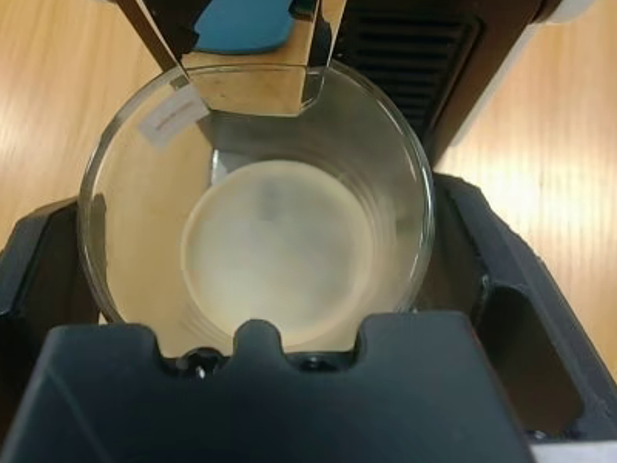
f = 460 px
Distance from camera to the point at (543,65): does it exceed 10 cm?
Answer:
yes
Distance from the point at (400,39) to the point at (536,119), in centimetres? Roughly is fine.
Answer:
It's about 13 cm.
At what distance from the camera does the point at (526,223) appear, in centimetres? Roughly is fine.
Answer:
19 cm.
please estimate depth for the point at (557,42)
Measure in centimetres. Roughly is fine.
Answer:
I'd say 21 cm.
